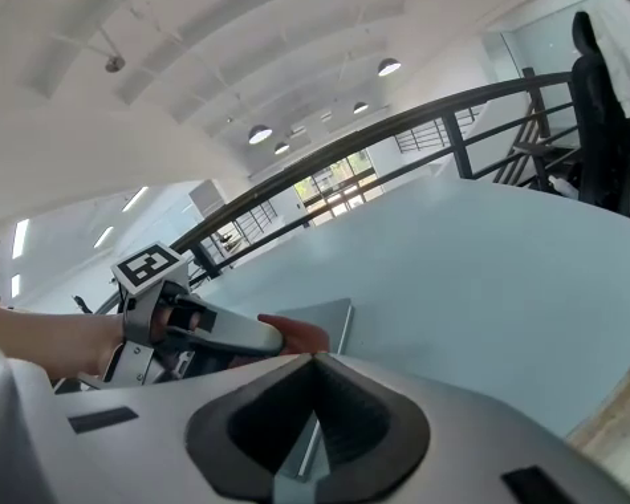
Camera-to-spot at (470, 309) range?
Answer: 179 mm
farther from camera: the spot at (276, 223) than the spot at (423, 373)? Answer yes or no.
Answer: Yes
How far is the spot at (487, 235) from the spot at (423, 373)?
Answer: 244 mm
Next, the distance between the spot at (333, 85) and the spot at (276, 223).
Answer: 4394 mm
